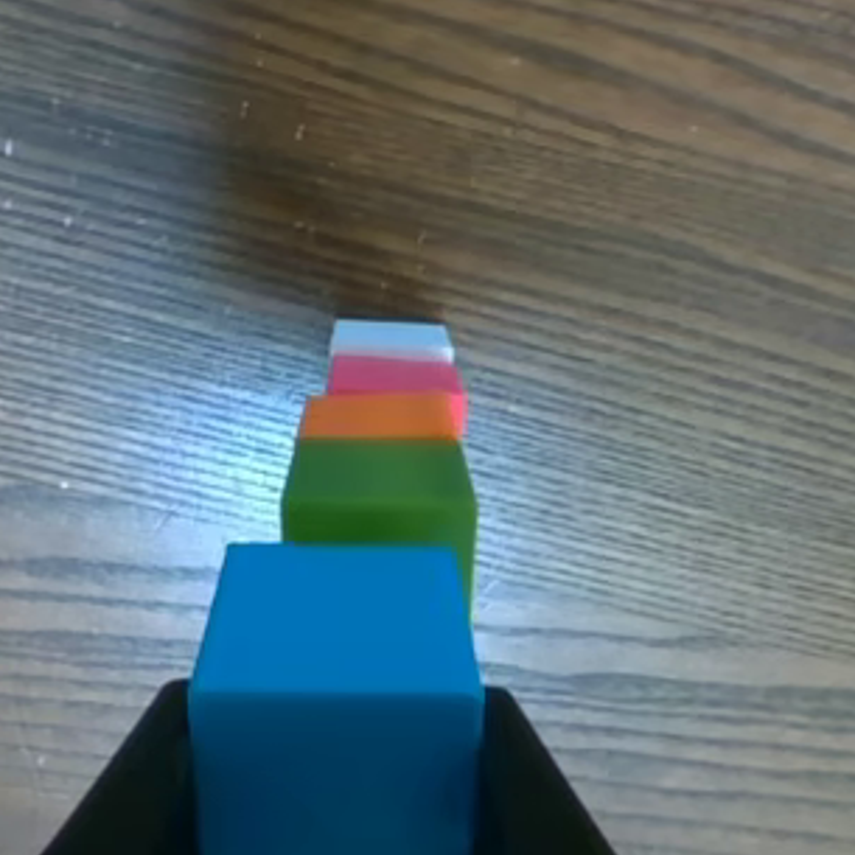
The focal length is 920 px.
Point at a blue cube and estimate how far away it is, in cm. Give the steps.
Location: (334, 685)
Endpoints: (191, 720), (480, 725)
Apparent span = sqrt((480 - 191)^2 + (725 - 720)^2) = 289 px
True span: about 2.6 cm
Distance = focal length * true span / apparent span = 920 * 2.6 / 289 = 8.3 cm
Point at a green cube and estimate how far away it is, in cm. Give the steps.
Location: (379, 489)
Endpoints: (284, 518), (475, 518)
Apparent span = 475 - 284 = 191 px
True span: about 2.5 cm
Distance = focal length * true span / apparent span = 920 * 2.5 / 191 = 12.0 cm
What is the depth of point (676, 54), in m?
0.195
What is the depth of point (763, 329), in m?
0.212
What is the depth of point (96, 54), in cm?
19.9
